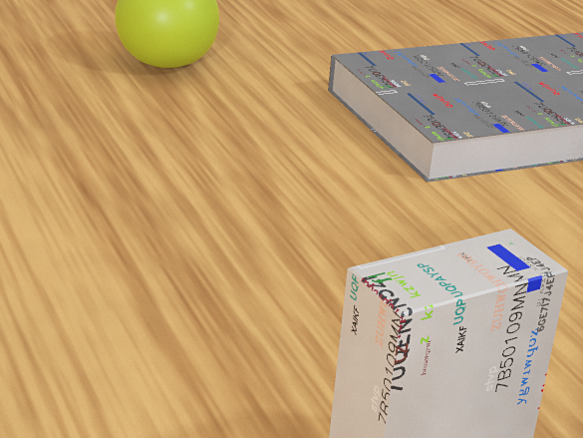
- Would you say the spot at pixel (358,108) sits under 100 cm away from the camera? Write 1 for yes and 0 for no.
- 1
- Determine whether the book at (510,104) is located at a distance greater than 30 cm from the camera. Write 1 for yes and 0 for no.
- 1
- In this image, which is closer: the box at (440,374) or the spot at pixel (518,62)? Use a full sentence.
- Comparing how far the box at (440,374) and the spot at pixel (518,62) are from the camera, the nearer is the box at (440,374).
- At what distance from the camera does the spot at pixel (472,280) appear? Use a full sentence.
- The spot at pixel (472,280) appears at a camera distance of 40.7 cm.
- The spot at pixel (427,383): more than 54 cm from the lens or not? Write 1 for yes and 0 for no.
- 0
